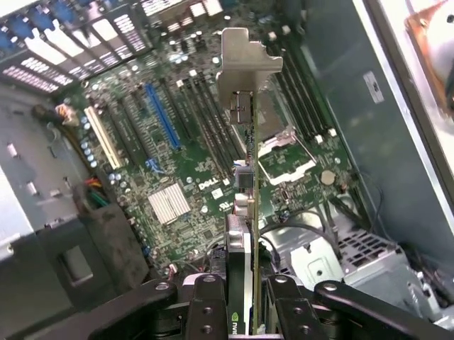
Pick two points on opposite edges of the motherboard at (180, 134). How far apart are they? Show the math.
Physical size ~ 31.2 cm
Edges: (100, 171), (311, 75)
Size in the image = sqrt((311 - 100)**2 + (171 - 75)**2) = 232 px
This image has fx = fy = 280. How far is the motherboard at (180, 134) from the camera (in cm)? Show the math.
Distance = focal length * physical size / size in the image = 280 * 31.2 / 232 = 37.7 cm
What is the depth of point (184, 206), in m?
0.370
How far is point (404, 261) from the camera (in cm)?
31.4
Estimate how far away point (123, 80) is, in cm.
37.0
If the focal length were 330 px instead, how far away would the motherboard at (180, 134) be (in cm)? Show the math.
Distance = focal length * physical size / size in the image = 330 * 31.2 / 232 = 44.4 cm
